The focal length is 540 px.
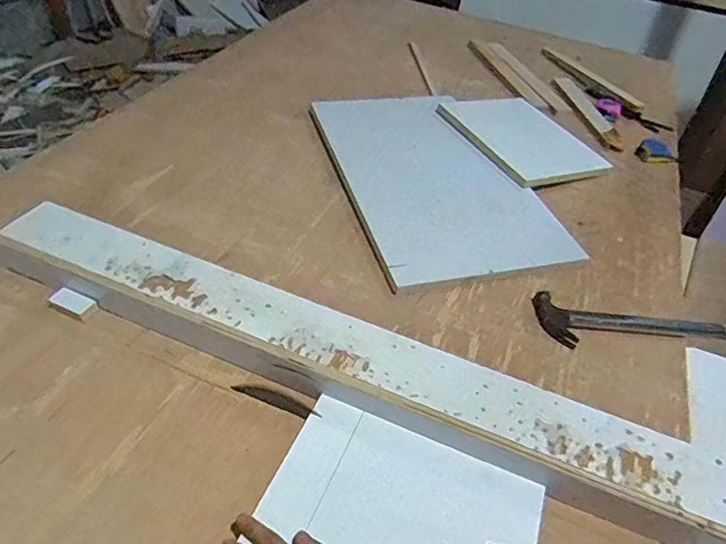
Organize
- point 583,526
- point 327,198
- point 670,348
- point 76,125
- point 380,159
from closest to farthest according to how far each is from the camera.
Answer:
point 583,526
point 670,348
point 327,198
point 380,159
point 76,125

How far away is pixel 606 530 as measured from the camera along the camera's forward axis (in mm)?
621

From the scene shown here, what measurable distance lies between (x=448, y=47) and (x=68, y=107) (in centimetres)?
175.9

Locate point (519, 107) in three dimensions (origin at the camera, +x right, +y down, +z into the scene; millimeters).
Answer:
(381, -400, 1308)

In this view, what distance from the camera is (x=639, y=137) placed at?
51.64 inches

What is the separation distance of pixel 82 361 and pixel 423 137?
822mm

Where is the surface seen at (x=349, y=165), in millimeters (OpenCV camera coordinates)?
(-28, -220, 1112)

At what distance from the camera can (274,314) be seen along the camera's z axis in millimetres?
788

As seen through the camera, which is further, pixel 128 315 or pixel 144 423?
pixel 128 315

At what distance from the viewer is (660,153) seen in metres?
1.21

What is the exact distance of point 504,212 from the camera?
3.331ft

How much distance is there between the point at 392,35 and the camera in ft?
5.25

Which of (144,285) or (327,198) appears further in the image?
(327,198)

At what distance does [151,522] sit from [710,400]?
0.75 meters

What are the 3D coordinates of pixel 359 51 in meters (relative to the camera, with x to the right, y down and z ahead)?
(-0.011, -0.642, 1.567)

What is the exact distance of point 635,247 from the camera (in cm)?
100.4

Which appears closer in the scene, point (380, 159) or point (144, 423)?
point (144, 423)

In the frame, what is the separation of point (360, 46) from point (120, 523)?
138.7 centimetres

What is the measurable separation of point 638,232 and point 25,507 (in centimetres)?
105.2

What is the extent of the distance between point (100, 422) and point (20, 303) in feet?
0.81

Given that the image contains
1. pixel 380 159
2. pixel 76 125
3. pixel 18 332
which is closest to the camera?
pixel 18 332

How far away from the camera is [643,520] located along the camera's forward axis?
627 millimetres

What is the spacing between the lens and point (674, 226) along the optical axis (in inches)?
40.99
